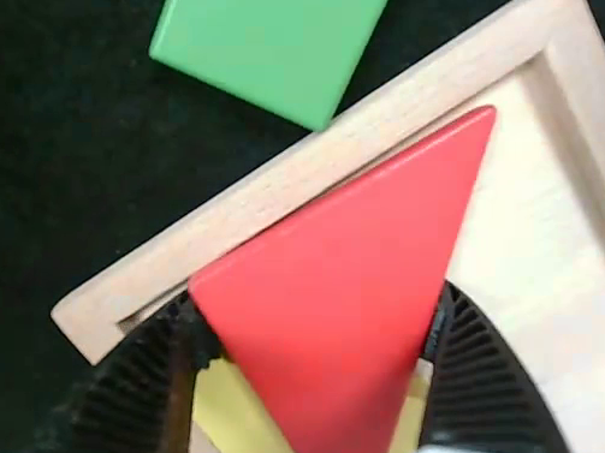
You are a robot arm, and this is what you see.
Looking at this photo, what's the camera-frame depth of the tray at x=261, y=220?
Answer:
~11.6 centimetres
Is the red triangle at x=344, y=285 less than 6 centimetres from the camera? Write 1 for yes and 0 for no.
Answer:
0
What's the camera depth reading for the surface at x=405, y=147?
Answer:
~11.7 centimetres
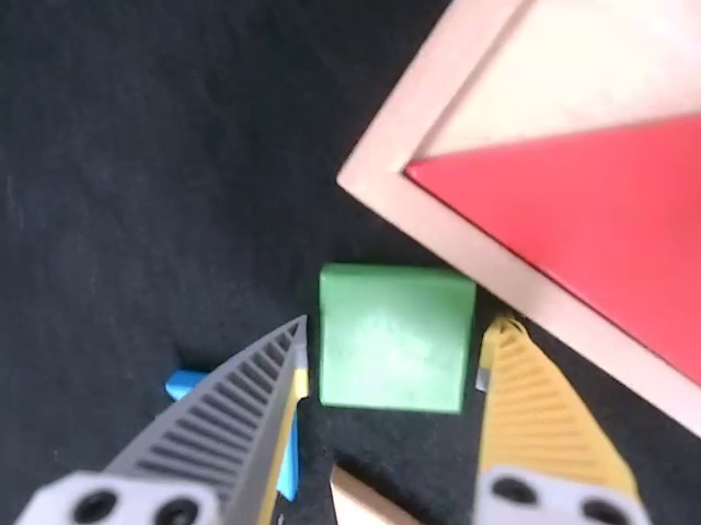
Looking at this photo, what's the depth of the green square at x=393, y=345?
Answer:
~11.3 centimetres
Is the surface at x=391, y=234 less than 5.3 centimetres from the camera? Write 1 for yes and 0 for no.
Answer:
0
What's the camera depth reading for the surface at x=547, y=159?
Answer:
~10.0 centimetres
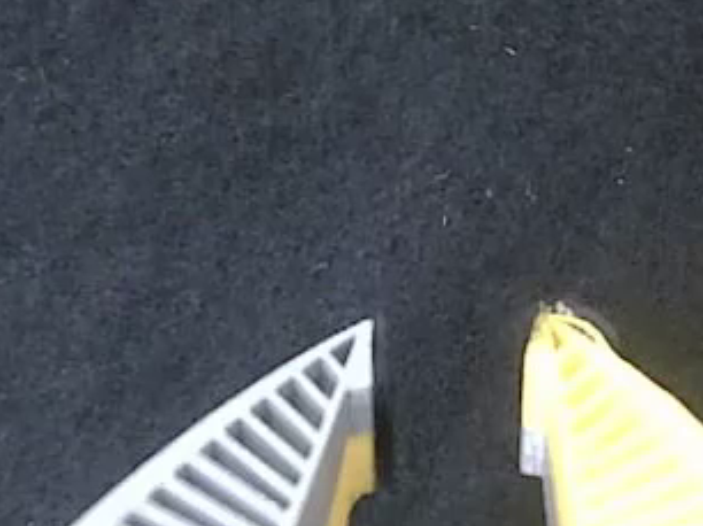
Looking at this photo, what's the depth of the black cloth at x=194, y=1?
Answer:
~17.7 centimetres
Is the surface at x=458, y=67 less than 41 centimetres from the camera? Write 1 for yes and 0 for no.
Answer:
1
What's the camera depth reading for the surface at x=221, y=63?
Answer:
~17.4 centimetres
